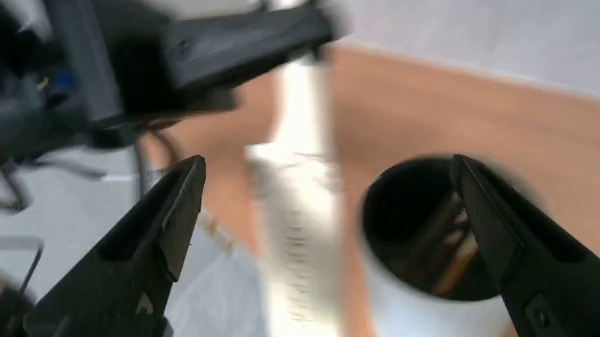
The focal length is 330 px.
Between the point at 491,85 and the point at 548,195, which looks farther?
the point at 491,85

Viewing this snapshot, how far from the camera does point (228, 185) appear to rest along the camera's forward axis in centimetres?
68.9

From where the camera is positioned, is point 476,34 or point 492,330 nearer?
point 492,330

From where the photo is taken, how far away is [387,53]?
2.789ft

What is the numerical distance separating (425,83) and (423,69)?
59 mm

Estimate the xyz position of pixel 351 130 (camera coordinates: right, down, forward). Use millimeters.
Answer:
(111, -82, 705)

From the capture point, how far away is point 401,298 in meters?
0.247

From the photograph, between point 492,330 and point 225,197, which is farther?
point 225,197

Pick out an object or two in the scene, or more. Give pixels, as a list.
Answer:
- knife [298,241]

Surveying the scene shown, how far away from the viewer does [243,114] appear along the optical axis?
0.861 metres

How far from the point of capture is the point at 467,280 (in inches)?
9.60

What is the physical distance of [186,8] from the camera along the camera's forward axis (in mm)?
986

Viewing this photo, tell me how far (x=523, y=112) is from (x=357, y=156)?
0.324 m

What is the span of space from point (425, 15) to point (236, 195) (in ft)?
1.822

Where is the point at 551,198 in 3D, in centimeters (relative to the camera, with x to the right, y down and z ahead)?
(37.6, 4.5, 47.9)

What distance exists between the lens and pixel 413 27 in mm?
742

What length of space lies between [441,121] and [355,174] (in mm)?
212

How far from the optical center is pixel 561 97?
0.609 m
